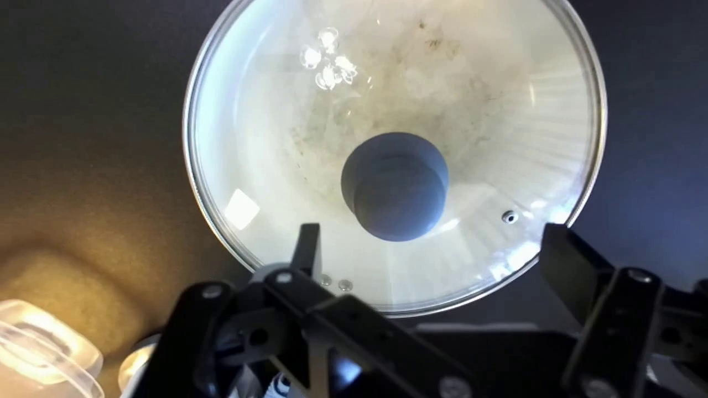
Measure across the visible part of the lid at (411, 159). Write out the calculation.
Actual span ≈ 26.5 cm
Edge pixels: (185, 159), (601, 159)
Span in the image = 601 - 185 = 416 px
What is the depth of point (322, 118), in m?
0.322
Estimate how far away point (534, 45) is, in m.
0.259
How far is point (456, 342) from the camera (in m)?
0.092
